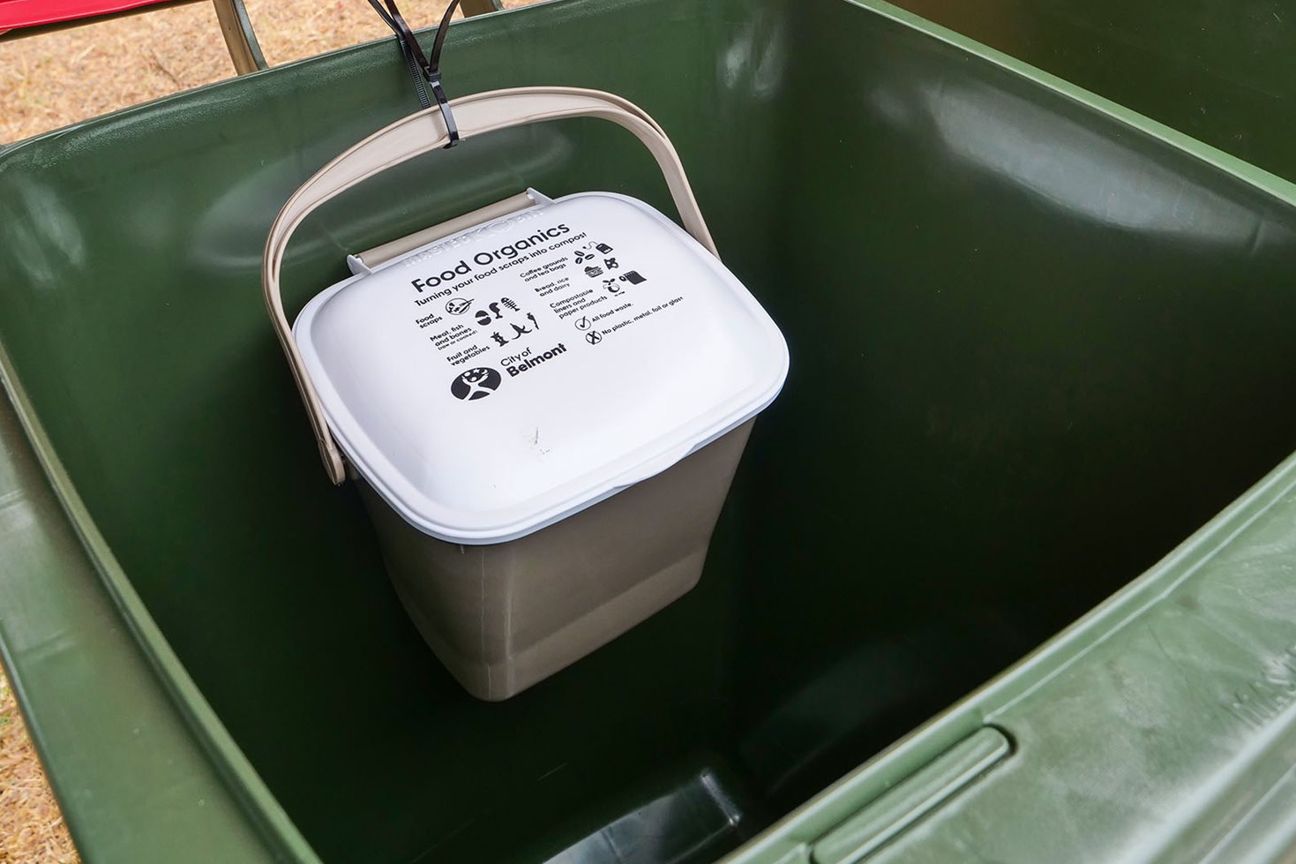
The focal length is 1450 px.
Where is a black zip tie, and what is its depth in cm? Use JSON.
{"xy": [414, 48], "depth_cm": 65.4}
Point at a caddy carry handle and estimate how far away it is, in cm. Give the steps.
Pixel: (434, 138)
Edge pixels: (265, 291), (621, 98)
Span in the image = sqrt((621 - 265)^2 + (291 - 98)^2) = 405 px
Real span: about 18.2 cm
Depth = focal length * real span / span in the image = 1450 * 18.2 / 405 = 65.2 cm
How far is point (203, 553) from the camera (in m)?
0.66
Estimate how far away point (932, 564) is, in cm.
78.6
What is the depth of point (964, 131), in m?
0.70
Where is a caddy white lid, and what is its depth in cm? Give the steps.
Pixel: (536, 365)
Edge pixels: (325, 406), (770, 318)
Span in the image = sqrt((770 - 325)^2 + (406 - 318)^2) = 454 px
Real span: about 20.3 cm
Depth = focal length * real span / span in the image = 1450 * 20.3 / 454 = 64.8 cm
